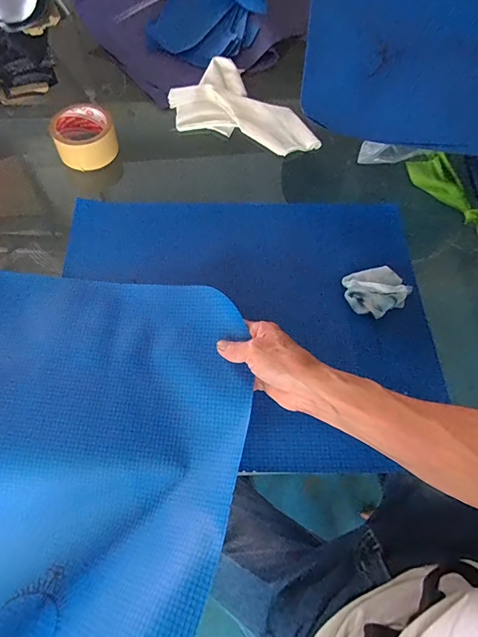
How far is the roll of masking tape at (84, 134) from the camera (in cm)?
58.4
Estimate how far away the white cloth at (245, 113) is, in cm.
62.3
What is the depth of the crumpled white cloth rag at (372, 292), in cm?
47.4
